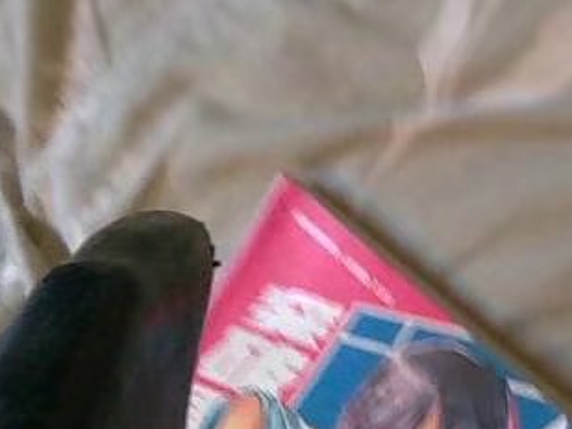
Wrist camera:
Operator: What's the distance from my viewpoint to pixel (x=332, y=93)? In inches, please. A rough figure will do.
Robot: I'd estimate 10 inches.
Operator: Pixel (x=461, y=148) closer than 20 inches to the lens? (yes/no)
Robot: Yes.
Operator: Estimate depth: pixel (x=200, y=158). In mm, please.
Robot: It's about 279 millimeters away.
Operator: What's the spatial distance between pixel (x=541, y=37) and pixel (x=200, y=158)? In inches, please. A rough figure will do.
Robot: Approximately 5 inches.
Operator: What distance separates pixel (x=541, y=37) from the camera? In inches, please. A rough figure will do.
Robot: Depth: 8 inches.
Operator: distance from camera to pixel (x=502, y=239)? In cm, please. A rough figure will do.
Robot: 19 centimeters.
